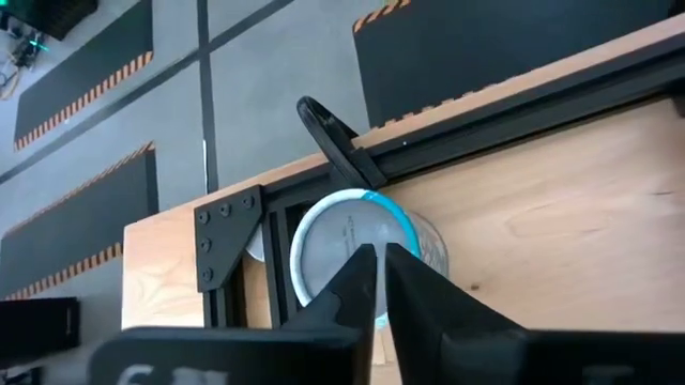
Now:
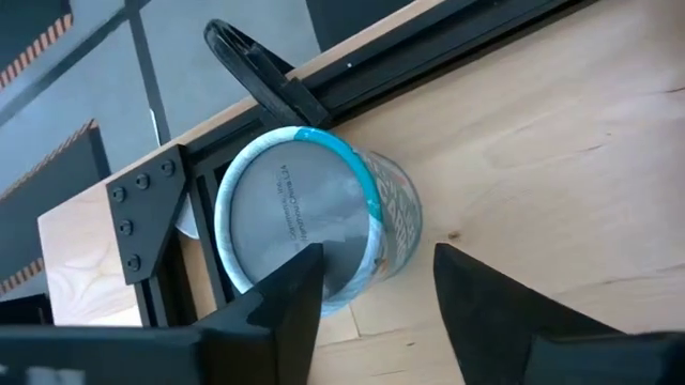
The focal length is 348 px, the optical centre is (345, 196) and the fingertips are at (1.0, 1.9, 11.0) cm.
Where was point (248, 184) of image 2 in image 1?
[320, 226]
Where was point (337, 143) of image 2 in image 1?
[393, 207]
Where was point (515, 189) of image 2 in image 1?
[528, 255]
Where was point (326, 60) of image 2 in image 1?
[386, 135]
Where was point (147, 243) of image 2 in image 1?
[220, 260]
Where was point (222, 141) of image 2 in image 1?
[293, 186]
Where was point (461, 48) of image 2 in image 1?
[494, 141]
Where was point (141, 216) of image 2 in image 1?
[219, 238]
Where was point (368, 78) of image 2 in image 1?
[418, 154]
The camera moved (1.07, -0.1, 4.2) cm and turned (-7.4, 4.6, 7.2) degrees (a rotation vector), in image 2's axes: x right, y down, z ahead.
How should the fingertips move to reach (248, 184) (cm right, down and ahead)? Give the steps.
In image 1: (320, 226)
Lens distortion: small
With the camera's turn undone = (320, 226) rotated by (7.4, -4.6, -7.2) degrees = (293, 186)
Parallax in x = 293 - 248 = 45 px
Pixels from centre = 293 - 345 = -52 px
Depth = (focal length · move right - pixels from centre · move ahead) / parallax = (348 · 1.07 - (-52) · 4.2) / 45 = (372.36 - (-218.4)) / 45 = 590.76 / 45 = 13.1 cm
Right of the camera = (x - centre x) · depth / focal length = (248 - 345) · 13.1 / 348 = -3.7 cm
Down from the camera = (y - centre y) · depth / focal length = (184 - 196) · 13.1 / 348 = -0.5 cm
Offset = (right, down, depth) - fingertips = (-3.7, -0.5, 13.1) - (1.0, 1.9, 11.0) = (-4.7, -2.4, 2.1) cm
Between the fingers? no
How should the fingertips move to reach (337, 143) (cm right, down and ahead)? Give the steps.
In image 1: (393, 207)
Lens distortion: small
With the camera's turn undone = (393, 207) rotated by (7.4, -4.6, -7.2) degrees = (363, 158)
Parallax in x = 363 - 337 = 26 px
Pixels from centre = 363 - 345 = 18 px
Depth = (focal length · move right - pixels from centre · move ahead) / parallax = (348 · 1.07 - 18 · 4.2) / 26 = (372.36 - 75.6) / 26 = 296.76 / 26 = 11.4 cm
Right of the camera = (x - centre x) · depth / focal length = (337 - 345) · 11.4 / 348 = -0.3 cm
Down from the camera = (y - centre y) · depth / focal length = (143 - 196) · 11.4 / 348 = -1.7 cm
Offset = (right, down, depth) - fingertips = (-0.3, -1.7, 11.4) - (1.0, 1.9, 11.0) = (-1.3, -3.6, 0.4) cm
Between the fingers? no
